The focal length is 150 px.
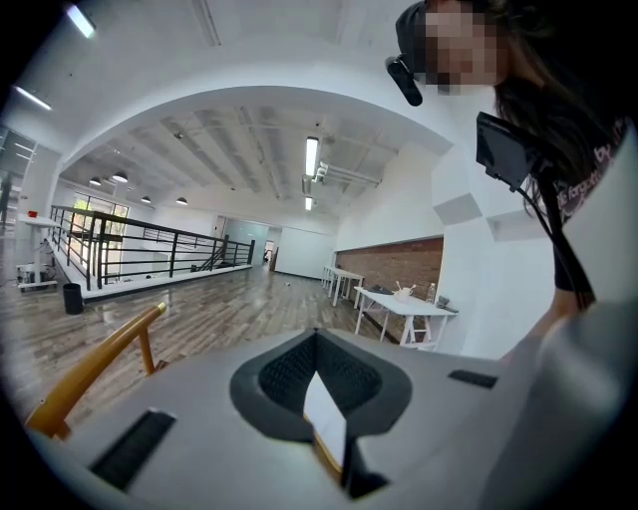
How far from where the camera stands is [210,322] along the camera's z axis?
145.9 centimetres

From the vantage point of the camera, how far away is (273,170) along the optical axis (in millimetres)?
4256

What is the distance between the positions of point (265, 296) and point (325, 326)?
4.895 ft

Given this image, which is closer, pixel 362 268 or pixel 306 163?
pixel 306 163

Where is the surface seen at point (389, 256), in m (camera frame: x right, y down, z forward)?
(1.223, 0.022, 2.425)

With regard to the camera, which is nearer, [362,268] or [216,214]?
[362,268]

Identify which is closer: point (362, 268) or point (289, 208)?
point (362, 268)

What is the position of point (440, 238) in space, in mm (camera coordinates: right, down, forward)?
(1342, -183, 1378)

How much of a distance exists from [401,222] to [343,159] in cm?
212.2

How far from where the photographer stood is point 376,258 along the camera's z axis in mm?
2884

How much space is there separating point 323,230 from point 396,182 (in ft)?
12.806

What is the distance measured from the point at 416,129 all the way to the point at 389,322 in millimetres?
2333

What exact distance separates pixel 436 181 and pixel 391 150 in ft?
5.501

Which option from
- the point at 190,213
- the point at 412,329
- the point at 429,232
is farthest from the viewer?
the point at 190,213

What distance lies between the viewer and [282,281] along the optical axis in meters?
4.791

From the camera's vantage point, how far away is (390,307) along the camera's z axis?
892mm

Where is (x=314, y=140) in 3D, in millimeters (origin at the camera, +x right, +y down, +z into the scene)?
(-53, -1889, 2127)

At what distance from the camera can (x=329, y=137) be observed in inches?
81.02

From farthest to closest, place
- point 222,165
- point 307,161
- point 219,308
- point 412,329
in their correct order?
point 222,165, point 307,161, point 219,308, point 412,329

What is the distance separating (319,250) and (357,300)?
319.3cm

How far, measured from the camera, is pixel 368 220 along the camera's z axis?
3.252 m

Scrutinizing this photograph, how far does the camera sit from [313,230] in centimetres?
594.5

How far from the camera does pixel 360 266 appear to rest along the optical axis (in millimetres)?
3649
